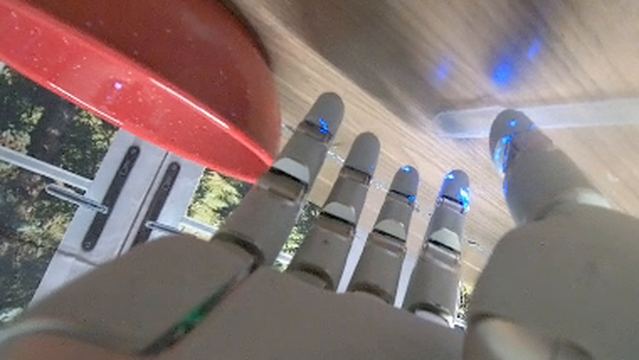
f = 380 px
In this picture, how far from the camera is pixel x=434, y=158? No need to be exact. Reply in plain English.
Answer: Measured from the camera, pixel x=434, y=158 is 0.24m away.
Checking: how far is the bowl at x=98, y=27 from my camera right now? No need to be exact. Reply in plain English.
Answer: The bowl at x=98, y=27 appears at a camera distance of 0.14m.
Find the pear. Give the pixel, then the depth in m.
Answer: I can't tell, because I don't see any pear.
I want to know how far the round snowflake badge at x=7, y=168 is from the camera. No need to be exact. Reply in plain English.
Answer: I don't see the round snowflake badge anywhere in the frame.
